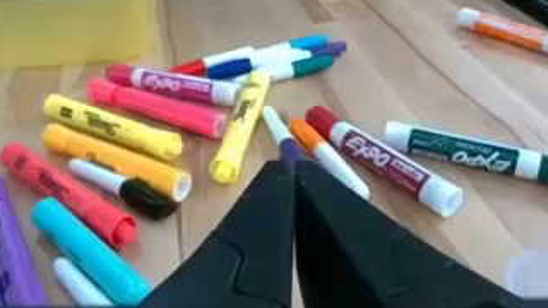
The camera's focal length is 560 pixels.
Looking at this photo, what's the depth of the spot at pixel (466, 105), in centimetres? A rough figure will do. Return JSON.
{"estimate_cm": 42}
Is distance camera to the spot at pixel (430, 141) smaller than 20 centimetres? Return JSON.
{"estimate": false}
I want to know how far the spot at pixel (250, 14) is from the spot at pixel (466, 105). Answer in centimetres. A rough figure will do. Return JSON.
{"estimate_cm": 25}
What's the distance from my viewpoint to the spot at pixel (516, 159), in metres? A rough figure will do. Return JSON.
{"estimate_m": 0.34}
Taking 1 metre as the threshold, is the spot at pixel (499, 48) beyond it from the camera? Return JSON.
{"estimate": false}
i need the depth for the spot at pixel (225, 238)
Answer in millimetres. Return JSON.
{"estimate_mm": 75}
